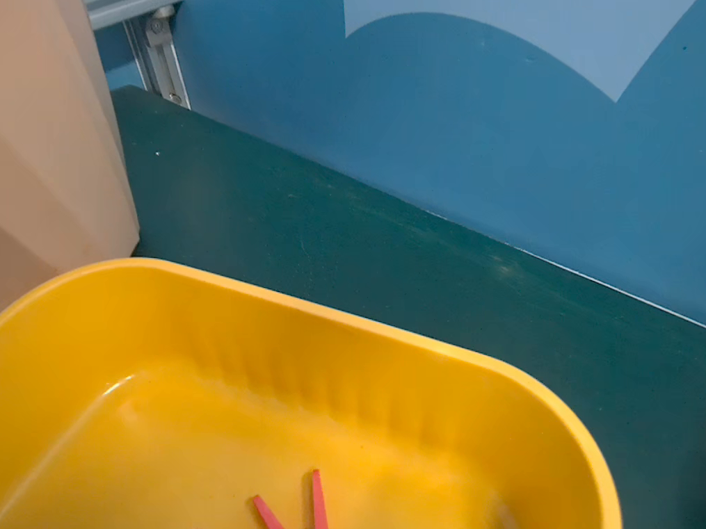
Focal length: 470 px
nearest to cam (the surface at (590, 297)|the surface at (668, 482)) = surface at (668, 482)
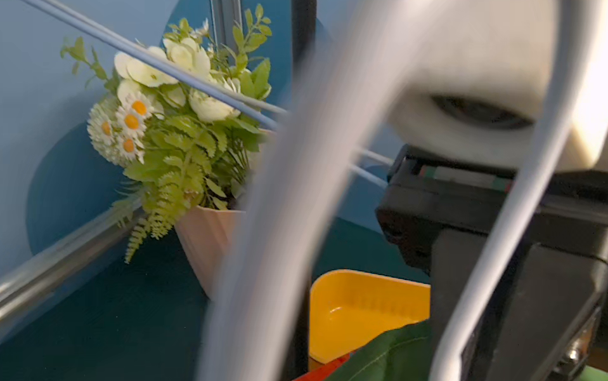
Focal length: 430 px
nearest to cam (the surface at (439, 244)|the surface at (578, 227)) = surface at (578, 227)
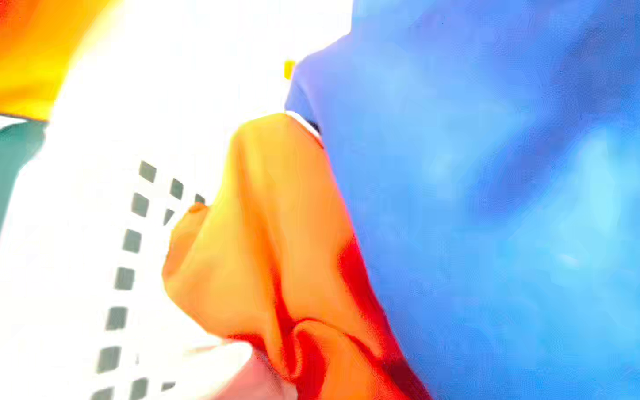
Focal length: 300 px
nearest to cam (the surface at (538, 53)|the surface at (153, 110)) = surface at (538, 53)
